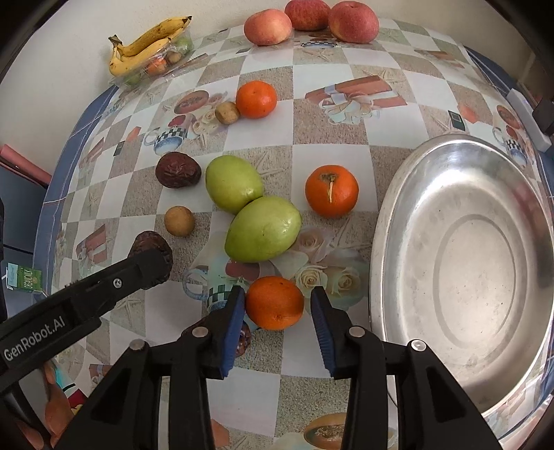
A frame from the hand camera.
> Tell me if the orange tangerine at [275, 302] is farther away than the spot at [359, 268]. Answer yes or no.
no
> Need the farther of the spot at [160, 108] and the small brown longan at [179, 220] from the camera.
That's the spot at [160, 108].
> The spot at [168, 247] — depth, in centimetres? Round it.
I'd estimate 14 cm.
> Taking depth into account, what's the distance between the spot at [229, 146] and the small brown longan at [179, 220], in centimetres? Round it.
Roughly 8 cm.
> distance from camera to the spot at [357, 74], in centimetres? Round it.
17 cm, roughly.
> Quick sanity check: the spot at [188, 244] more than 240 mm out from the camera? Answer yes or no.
no
